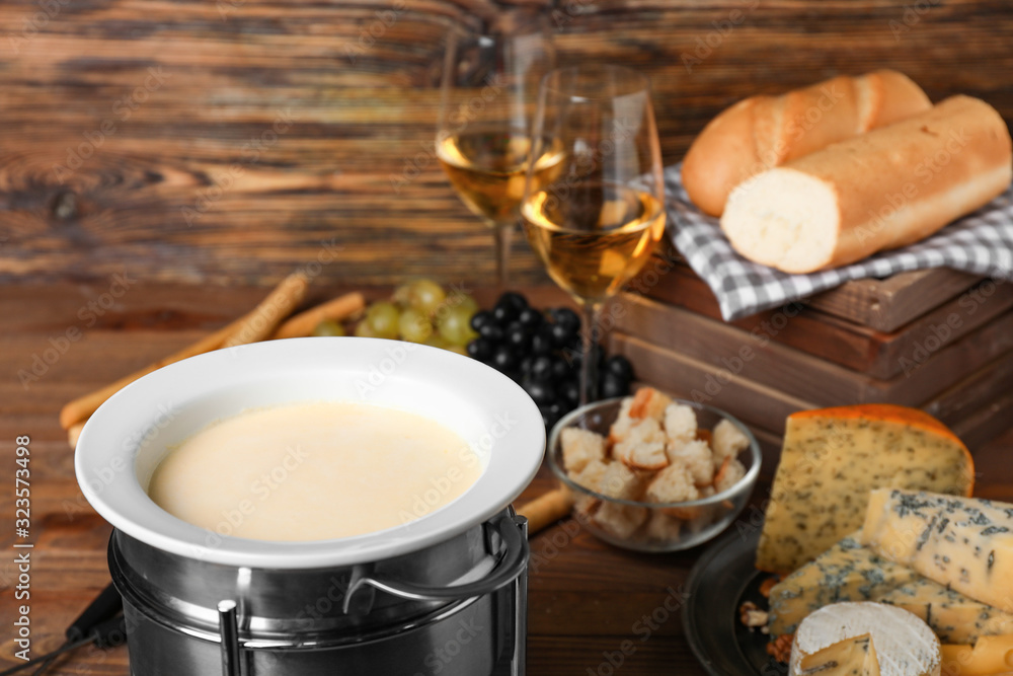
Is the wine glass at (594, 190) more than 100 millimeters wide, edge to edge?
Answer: no
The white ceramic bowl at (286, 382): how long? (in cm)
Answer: 20.0 centimeters
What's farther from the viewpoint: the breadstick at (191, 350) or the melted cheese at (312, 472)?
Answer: the breadstick
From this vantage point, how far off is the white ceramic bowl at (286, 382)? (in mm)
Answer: 668 millimeters
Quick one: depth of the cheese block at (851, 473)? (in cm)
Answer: 78.2 centimeters
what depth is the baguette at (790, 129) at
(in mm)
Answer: 906 millimeters
